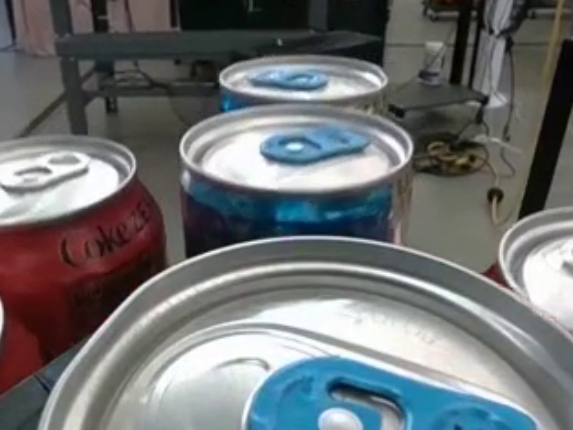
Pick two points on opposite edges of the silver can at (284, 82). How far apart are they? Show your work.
Physical size ≈ 5.1 cm
Endpoints: (220, 82), (387, 84)
Size in pixels = √((387 − 220)² + (84 − 82)²) = 167 px
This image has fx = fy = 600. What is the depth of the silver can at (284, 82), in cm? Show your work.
Distance = focal length × physical size / size in pixels = 600 × 5.1 / 167 = 18.3 cm
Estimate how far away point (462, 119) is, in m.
3.10
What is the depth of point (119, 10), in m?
2.90
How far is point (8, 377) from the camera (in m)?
0.09
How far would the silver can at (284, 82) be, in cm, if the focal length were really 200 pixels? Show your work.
Distance = focal length × physical size / size in pixels = 200 × 5.1 / 167 = 6.1 cm
